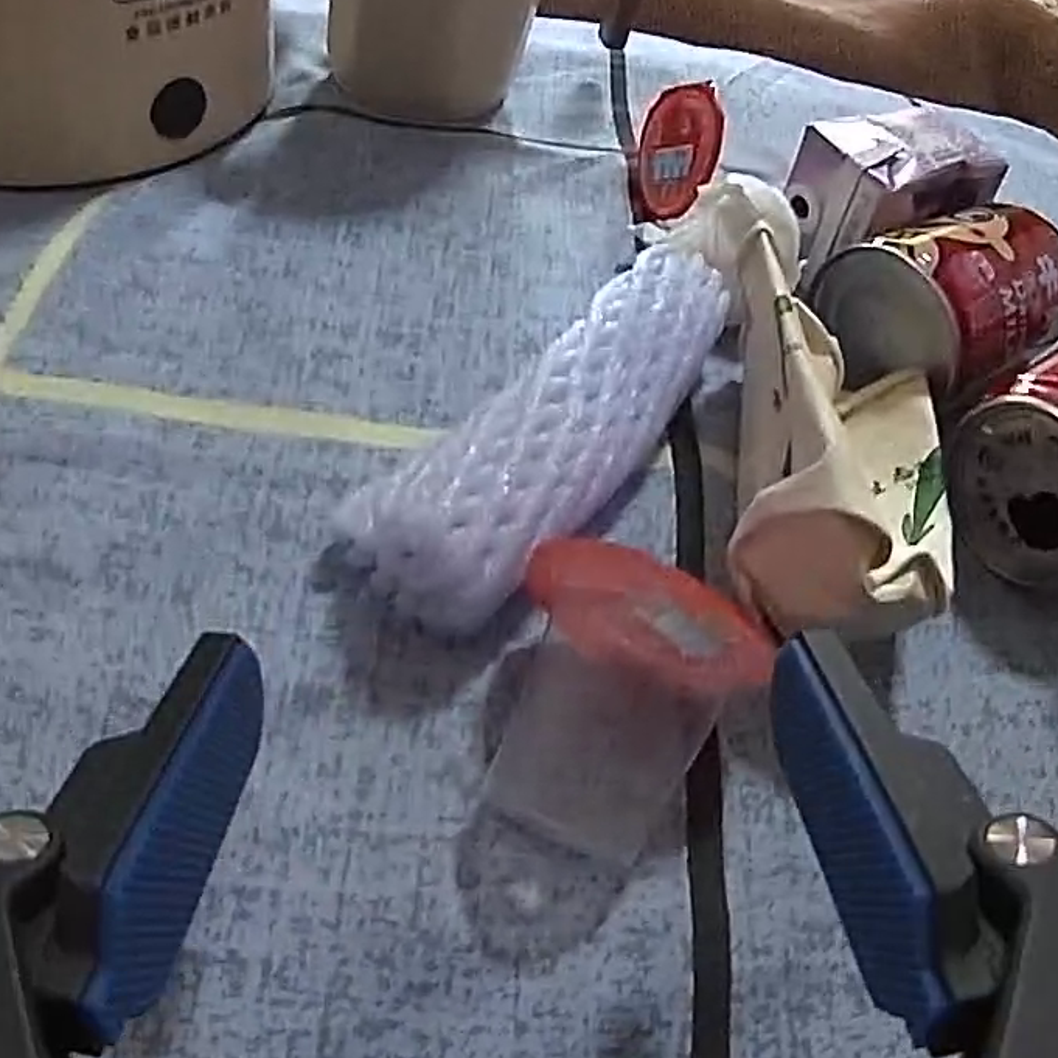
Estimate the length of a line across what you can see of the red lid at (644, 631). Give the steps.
Actual span ≈ 1.7 cm
Edges: (632, 668), (667, 565)
Span in pixels = √((667 − 632)² + (668 − 565)²) = 109 px
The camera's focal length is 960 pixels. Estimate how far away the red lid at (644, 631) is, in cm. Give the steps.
Distance = focal length × actual span ÷ span in pixels = 960 × 1.7 ÷ 109 = 15.0 cm
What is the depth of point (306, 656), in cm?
16.7
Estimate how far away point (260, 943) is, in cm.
12.7
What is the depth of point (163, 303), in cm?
23.0
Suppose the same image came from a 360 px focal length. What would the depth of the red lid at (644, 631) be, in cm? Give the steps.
Distance = focal length × actual span ÷ span in pixels = 360 × 1.7 ÷ 109 = 5.6 cm
